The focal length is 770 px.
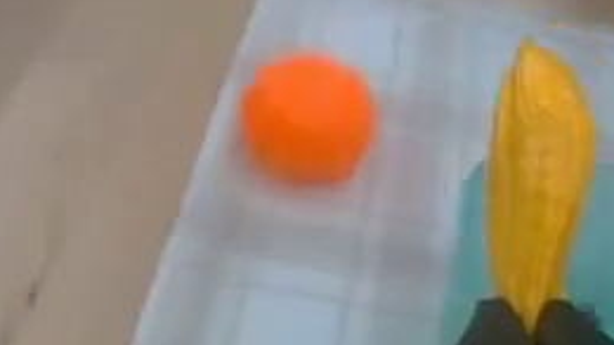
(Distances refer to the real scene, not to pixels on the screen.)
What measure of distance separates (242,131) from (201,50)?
6.3 cm

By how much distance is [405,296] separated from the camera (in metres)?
0.278

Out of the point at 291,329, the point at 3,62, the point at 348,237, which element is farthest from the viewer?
the point at 3,62

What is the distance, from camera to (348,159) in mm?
298

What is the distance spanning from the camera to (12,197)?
30.1 cm

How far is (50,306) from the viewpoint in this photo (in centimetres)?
27.4

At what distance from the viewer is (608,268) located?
264 mm

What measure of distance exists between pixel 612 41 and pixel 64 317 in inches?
11.11

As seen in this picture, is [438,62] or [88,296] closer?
[88,296]

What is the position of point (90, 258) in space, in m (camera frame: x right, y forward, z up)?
(-0.074, 0.285, -0.031)

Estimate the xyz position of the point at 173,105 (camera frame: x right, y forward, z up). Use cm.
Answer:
(-5.3, 33.1, 2.7)

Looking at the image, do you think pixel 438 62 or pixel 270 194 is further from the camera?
pixel 438 62

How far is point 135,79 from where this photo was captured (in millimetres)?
340

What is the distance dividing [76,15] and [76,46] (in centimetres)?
2.0

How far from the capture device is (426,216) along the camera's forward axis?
11.89 inches

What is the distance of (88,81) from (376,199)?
5.10 inches

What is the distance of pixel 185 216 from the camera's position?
28.5 centimetres

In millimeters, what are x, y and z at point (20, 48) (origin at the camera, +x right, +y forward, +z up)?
(-117, 348, 51)

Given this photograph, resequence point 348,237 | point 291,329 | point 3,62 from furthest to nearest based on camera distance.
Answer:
point 3,62 > point 348,237 > point 291,329

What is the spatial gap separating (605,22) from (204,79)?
20.6 cm

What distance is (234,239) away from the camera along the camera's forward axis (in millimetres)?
285

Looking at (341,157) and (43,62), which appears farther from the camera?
(43,62)
